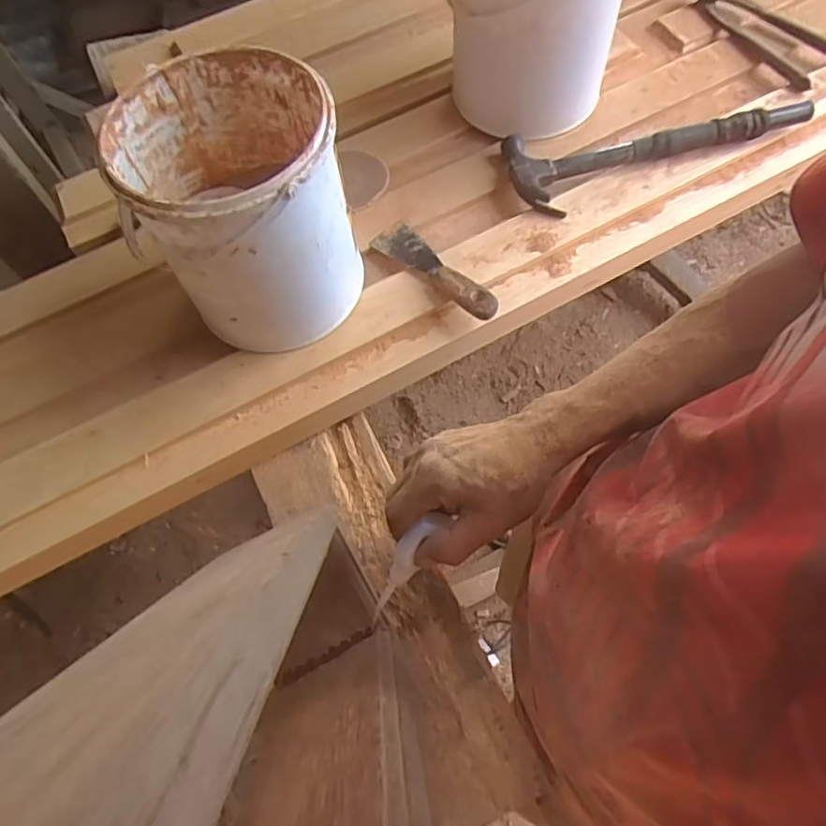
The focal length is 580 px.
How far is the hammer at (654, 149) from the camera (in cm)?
65.4
